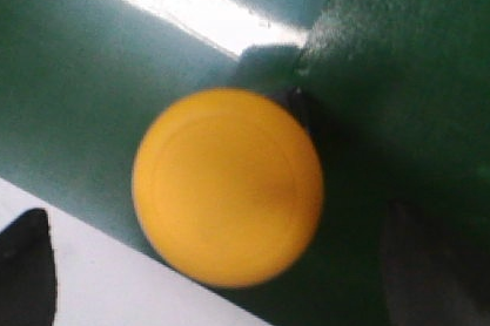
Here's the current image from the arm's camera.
fingertips to the yellow button at <226, 181> ... 1.6 cm.
